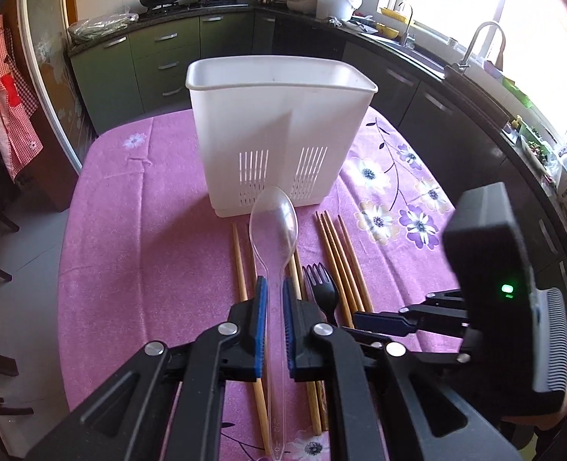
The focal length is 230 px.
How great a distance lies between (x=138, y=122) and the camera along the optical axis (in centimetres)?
33.5

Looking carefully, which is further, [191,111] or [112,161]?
[191,111]

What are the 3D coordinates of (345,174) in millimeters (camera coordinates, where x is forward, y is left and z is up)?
(319, -89, 79)

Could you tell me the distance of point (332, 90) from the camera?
5.60 inches

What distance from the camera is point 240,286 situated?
0.219m

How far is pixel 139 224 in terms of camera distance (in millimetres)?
237

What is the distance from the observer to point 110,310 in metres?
0.182

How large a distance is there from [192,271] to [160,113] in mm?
1736

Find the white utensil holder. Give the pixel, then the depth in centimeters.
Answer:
(280,129), 16.6 centimeters

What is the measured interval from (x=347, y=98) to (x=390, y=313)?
170 millimetres

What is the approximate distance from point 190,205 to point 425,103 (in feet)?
2.792

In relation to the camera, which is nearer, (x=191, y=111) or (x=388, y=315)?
(x=388, y=315)

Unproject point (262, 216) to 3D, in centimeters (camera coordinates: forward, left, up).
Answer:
(15.3, 1.4, 0.9)

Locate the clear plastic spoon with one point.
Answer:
(274, 221)

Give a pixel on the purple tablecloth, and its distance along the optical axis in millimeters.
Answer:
[143,244], 226 millimeters

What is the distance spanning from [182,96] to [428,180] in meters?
1.738

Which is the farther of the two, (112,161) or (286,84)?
(112,161)

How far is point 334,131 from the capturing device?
0.179 metres

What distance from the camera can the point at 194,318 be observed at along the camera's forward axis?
197mm

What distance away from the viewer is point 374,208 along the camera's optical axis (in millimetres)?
294
